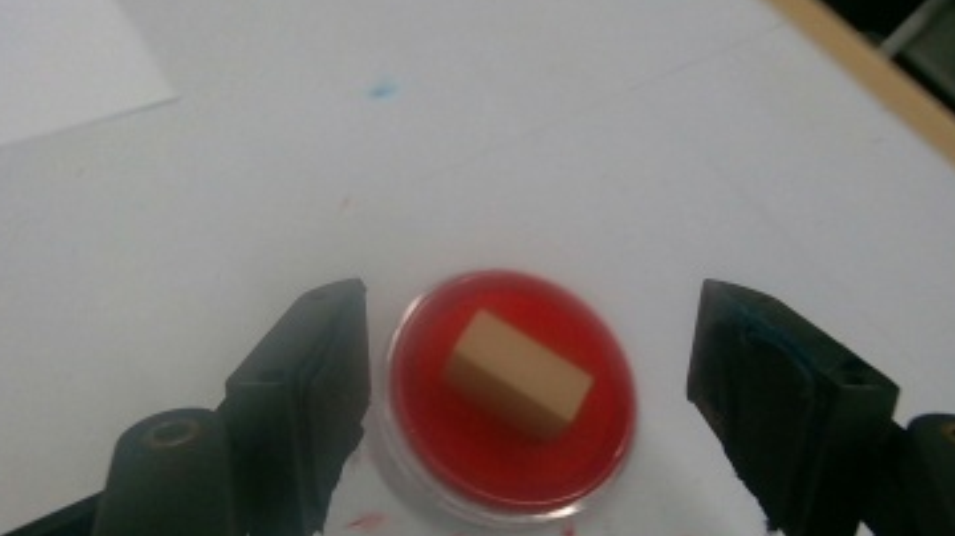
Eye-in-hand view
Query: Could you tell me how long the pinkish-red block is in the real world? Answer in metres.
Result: I don't see any pinkish-red block in this image.
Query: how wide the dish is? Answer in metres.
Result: 0.074 m
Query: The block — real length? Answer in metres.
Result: 0.035 m
